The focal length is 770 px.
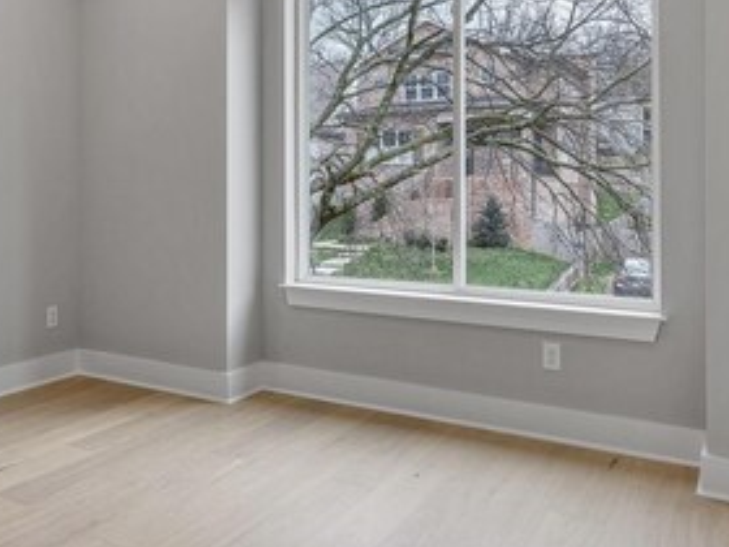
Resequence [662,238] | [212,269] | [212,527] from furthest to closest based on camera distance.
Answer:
[212,269] → [662,238] → [212,527]

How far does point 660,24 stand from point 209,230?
2265mm

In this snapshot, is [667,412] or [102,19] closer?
[667,412]

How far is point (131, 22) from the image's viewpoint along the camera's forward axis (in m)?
4.08

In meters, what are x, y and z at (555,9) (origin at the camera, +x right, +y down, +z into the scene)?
(0.84, -1.20, 3.55)

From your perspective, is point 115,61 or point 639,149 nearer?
point 639,149

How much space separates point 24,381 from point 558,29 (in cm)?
324

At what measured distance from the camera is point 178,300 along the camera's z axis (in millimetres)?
4101

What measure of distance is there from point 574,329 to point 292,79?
6.19 feet

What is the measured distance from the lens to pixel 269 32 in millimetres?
4072

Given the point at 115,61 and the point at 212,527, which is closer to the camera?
the point at 212,527

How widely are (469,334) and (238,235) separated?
1269mm

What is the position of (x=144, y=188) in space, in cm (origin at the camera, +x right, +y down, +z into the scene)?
(-123, -47, 414)

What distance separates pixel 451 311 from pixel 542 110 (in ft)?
3.29

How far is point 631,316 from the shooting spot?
3388mm

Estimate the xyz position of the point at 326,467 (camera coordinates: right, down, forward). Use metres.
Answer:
(-0.17, 0.76, 3.19)

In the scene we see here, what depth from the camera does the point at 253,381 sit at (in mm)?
4221

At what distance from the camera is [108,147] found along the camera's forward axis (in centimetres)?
423

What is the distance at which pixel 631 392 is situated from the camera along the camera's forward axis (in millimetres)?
3452

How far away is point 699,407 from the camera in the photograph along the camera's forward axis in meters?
3.34

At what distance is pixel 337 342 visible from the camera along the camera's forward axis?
4057mm

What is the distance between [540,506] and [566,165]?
4.87ft

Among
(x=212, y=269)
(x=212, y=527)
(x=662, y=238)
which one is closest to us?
(x=212, y=527)
